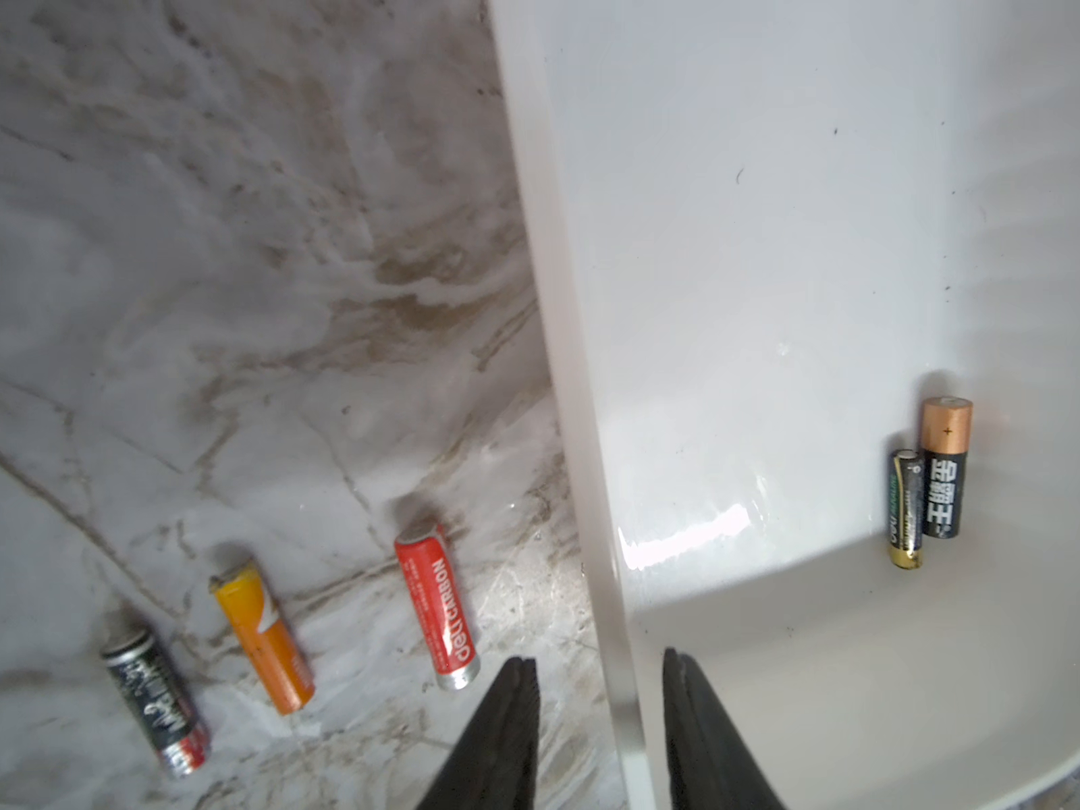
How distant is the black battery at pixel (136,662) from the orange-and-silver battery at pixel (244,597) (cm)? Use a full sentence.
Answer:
The direct distance between the orange-and-silver battery at pixel (244,597) and the black battery at pixel (136,662) works out to 3.2 cm.
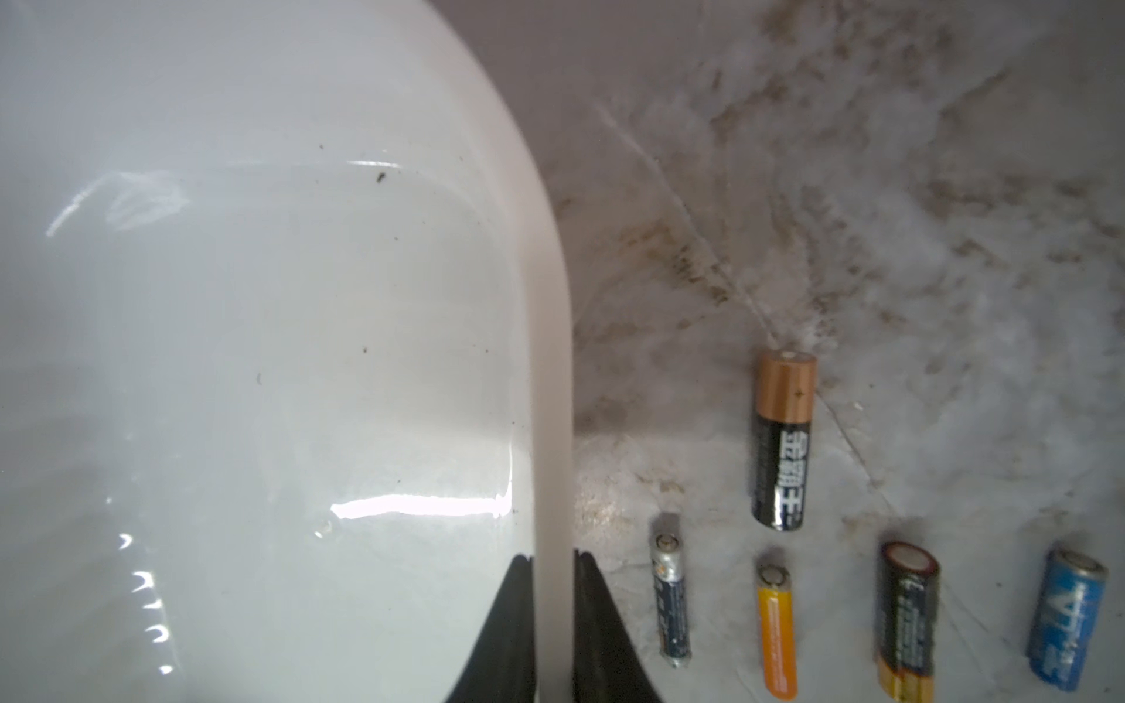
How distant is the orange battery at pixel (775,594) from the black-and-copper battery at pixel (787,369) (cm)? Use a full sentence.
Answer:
The direct distance between the black-and-copper battery at pixel (787,369) and the orange battery at pixel (775,594) works out to 7.0 cm.
